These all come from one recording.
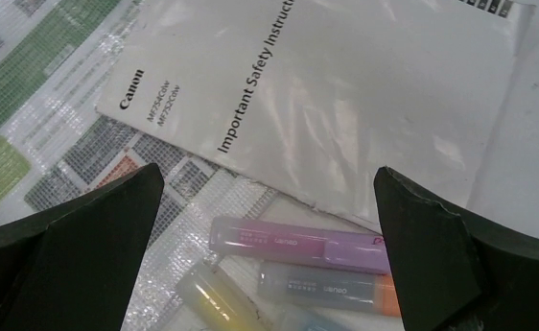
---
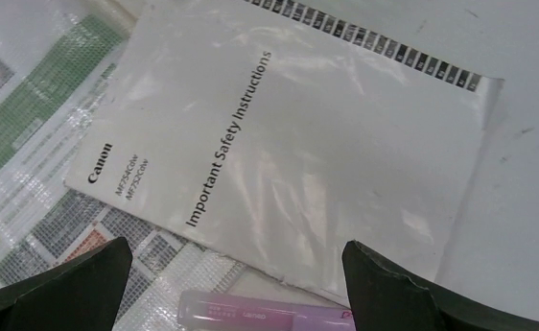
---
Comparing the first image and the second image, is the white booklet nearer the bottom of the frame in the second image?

Yes

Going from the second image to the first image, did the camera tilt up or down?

Down

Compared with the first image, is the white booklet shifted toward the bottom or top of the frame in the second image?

Bottom

